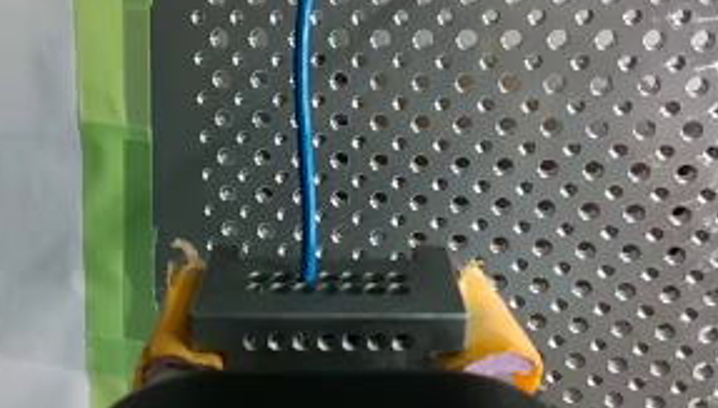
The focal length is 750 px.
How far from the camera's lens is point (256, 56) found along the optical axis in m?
0.365

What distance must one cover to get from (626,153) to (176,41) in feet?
0.728

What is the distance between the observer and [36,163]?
1.329ft

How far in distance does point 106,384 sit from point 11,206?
4.64 inches

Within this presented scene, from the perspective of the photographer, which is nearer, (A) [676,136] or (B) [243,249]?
(A) [676,136]

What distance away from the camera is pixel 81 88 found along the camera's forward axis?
0.385m

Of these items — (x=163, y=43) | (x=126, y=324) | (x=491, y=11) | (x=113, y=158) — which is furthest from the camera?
(x=126, y=324)

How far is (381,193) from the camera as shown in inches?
15.06

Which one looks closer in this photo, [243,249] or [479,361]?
[479,361]

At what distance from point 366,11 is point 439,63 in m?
0.042

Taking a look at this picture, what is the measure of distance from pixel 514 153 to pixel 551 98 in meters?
0.031

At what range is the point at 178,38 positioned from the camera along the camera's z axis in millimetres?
368

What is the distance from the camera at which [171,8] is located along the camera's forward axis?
0.364m

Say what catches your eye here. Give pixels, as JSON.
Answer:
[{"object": "connector", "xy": [328, 296]}]

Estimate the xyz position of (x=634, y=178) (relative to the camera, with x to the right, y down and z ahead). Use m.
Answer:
(0.128, -0.012, 0.360)

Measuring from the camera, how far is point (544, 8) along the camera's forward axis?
1.117 feet

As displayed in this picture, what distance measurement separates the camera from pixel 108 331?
429 mm

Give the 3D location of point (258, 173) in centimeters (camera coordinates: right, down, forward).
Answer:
(-5.2, -1.5, 38.5)
